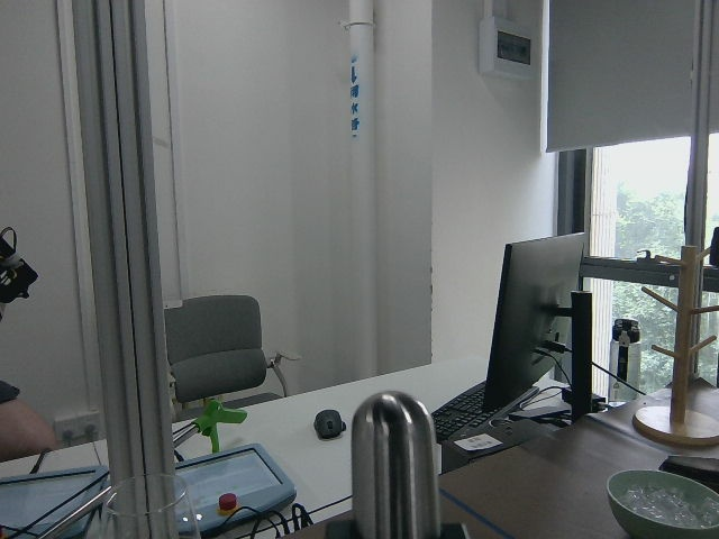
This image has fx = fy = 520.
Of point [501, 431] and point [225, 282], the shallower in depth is point [501, 431].
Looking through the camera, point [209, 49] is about 241.2 cm away.
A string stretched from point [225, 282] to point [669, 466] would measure 211.1 cm.
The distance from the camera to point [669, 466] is 78.5 cm.
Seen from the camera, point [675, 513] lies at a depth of 64.4 cm.
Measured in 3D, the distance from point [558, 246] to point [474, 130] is 150.0 cm.
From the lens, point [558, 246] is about 113.0 cm away.
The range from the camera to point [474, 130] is 249.2 cm.
